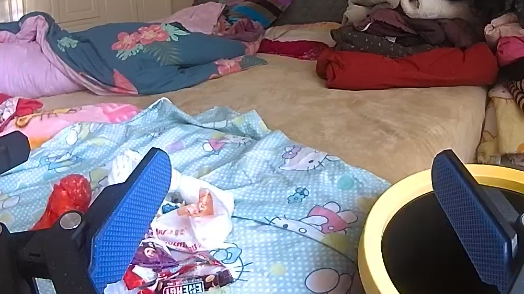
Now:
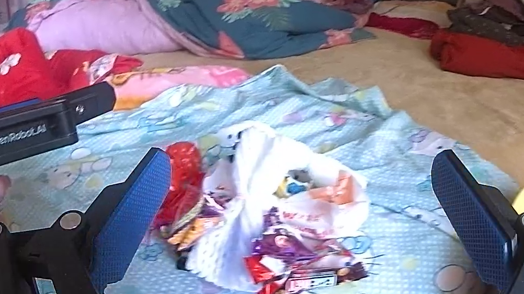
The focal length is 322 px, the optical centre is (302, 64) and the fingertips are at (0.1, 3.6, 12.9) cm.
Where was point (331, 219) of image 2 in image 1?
[192, 231]
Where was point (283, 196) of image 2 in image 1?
[157, 215]
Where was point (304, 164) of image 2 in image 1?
[176, 186]
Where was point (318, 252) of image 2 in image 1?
[184, 261]
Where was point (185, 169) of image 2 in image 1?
[77, 199]
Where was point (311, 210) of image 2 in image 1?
[177, 226]
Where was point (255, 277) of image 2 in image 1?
[129, 284]
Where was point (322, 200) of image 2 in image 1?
[185, 215]
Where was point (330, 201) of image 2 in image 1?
[190, 216]
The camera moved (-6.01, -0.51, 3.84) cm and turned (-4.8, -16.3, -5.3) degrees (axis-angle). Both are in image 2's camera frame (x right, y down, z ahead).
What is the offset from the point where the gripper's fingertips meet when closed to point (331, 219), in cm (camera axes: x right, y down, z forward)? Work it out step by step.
In image 1: (192, 231)
Lens distortion: too large to triangulate
Depth by eye ≈ 24.4 cm
Right of the camera ≈ 2.4 cm
Down from the camera ≈ 12.9 cm
From the fingertips = (right, down, depth) − fingertips = (2.4, 12.9, 24.4) − (0.1, 3.6, 12.9) = (2.3, 9.3, 11.5) cm
Would the fingertips close on that exact spot? no
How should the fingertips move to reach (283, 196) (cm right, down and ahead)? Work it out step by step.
In image 1: (157, 215)
Lens distortion: too large to triangulate
Depth by eye ≈ 30.2 cm
Right of the camera ≈ -1.9 cm
Down from the camera ≈ 13.2 cm
From the fingertips = (right, down, depth) − fingertips = (-1.9, 13.2, 30.2) − (0.1, 3.6, 12.9) = (-2.0, 9.6, 17.3) cm
Would the fingertips close on that exact spot? no
